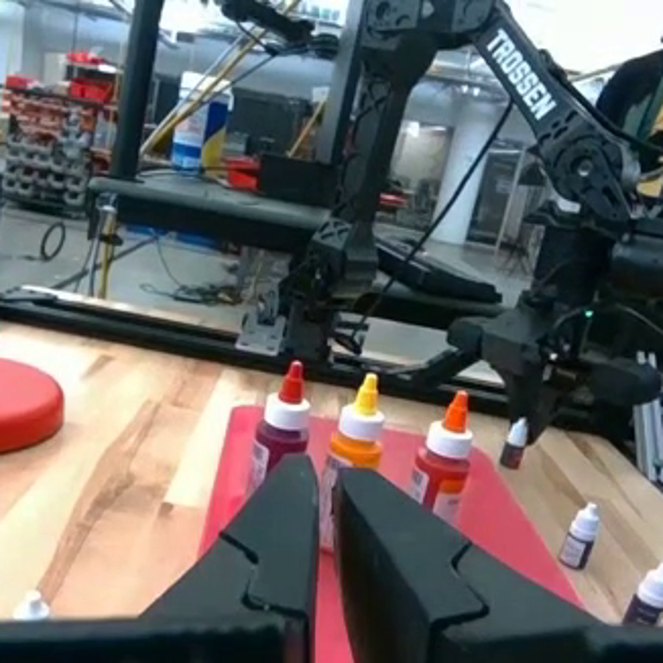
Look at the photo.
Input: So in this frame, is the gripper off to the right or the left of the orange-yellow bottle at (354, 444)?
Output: left
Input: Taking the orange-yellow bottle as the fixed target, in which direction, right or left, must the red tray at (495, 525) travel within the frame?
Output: left
